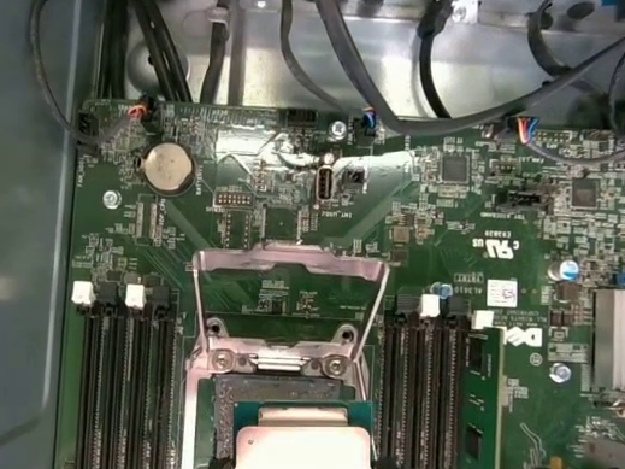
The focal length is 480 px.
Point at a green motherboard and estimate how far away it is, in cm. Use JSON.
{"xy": [471, 222], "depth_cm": 20.6}
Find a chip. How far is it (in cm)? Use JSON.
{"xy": [454, 163], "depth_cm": 20.7}
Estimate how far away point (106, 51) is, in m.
0.22
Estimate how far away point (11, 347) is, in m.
0.16
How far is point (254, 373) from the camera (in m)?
0.20
